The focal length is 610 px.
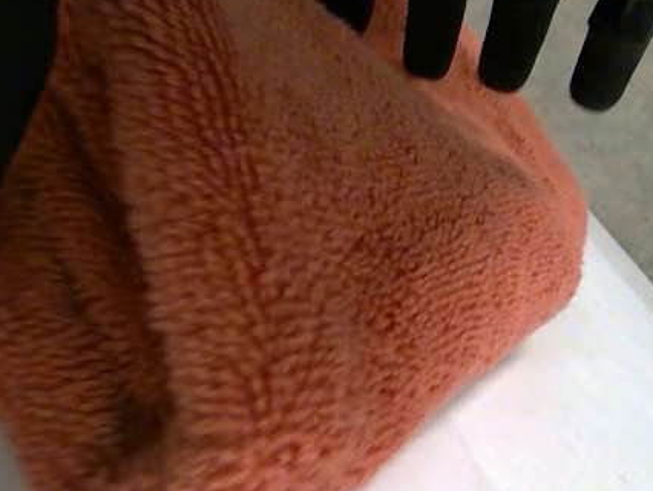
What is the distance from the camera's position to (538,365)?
0.231 meters

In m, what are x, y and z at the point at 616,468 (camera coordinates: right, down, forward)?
(0.105, 0.081, 0.215)

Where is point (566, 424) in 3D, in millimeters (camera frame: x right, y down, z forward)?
(85, 63, 211)

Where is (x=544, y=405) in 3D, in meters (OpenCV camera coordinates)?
(0.077, 0.056, 0.209)

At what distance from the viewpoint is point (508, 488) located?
0.525ft

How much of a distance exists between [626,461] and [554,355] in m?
0.048

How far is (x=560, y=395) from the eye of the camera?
0.225 m

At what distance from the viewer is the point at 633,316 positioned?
406 mm

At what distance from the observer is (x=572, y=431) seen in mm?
211

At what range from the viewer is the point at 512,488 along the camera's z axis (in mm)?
161

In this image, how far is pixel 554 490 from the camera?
0.574ft

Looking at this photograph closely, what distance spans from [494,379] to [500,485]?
4.5 centimetres

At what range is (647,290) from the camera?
0.563 metres

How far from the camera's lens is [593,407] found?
0.786ft
